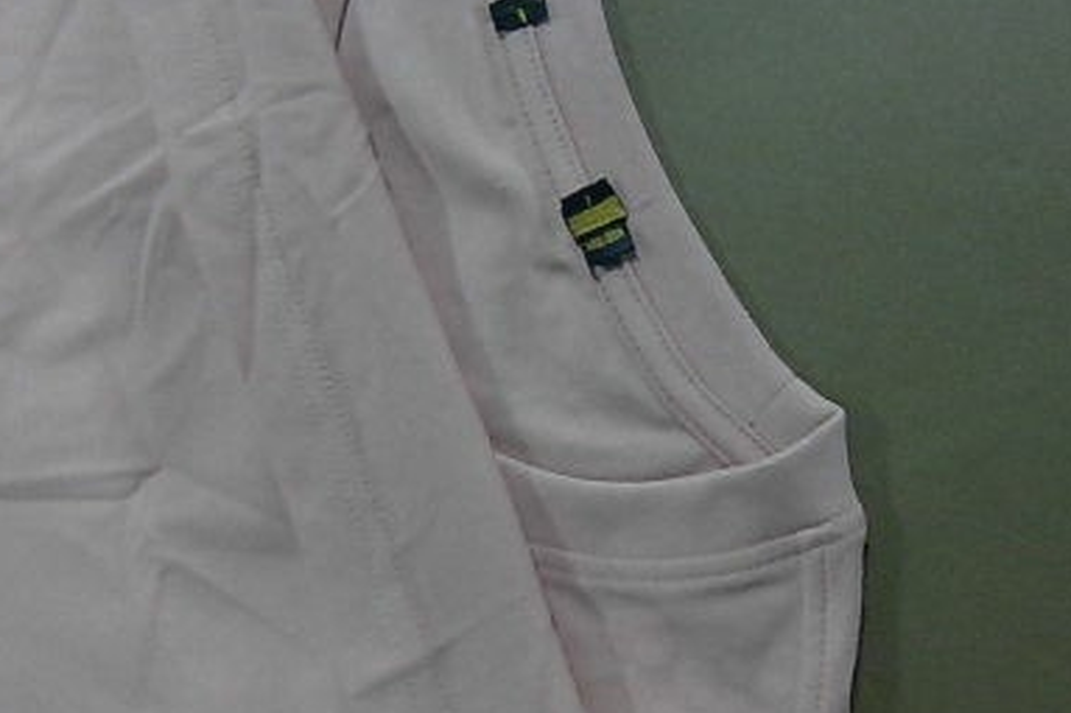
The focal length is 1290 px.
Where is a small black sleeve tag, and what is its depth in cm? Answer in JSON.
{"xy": [594, 213], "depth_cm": 27.5}
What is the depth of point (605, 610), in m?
0.271
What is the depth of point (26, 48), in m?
0.310
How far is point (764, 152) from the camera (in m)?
0.268
